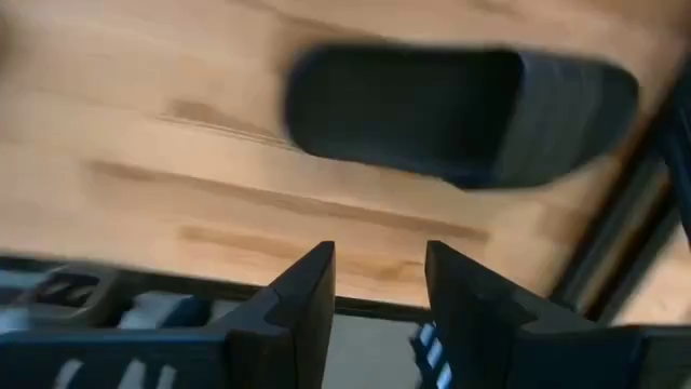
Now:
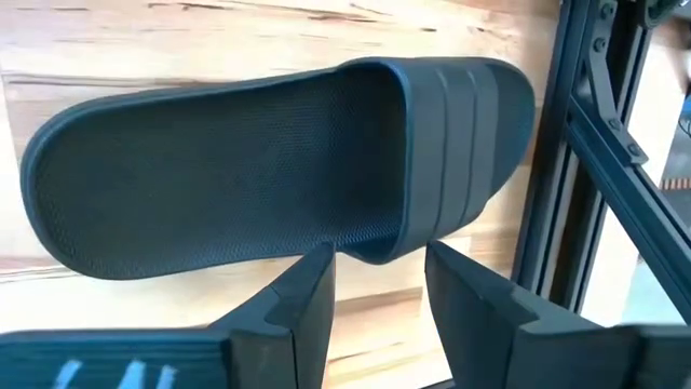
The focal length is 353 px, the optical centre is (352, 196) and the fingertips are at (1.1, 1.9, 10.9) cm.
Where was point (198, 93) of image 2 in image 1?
[389, 46]
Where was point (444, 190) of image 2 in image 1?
[533, 152]
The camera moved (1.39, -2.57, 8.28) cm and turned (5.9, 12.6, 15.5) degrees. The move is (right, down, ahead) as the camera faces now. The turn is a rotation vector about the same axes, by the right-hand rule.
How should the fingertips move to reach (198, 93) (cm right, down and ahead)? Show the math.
Same point in image 1: (389, 46)
Lens distortion: small
With the camera's turn undone = (389, 46) rotated by (-5.9, -12.6, -15.5) degrees = (276, 91)
Disparity in x = 276 - 198 = 78 px
Pixels from centre = 276 - 352 = -76 px
Depth = (focal length * move right - pixels from centre * move ahead) / disparity = (353 * 1.39 - (-76) * 8.28) / 78 = (490.67 - (-629.28)) / 78 = 1119.95 / 78 = 14.4 cm
Right of the camera = (x - centre x) * depth / focal length = (198 - 352) * 14.4 / 353 = -6.3 cm
Down from the camera = (y - centre y) * depth / focal length = (93 - 196) * 14.4 / 353 = -4.2 cm
Offset = (right, down, depth) - fingertips = (-6.3, -4.2, 14.4) - (1.1, 1.9, 10.9) = (-7.4, -6.1, 3.5) cm
Would closing now pinch that exact spot? no
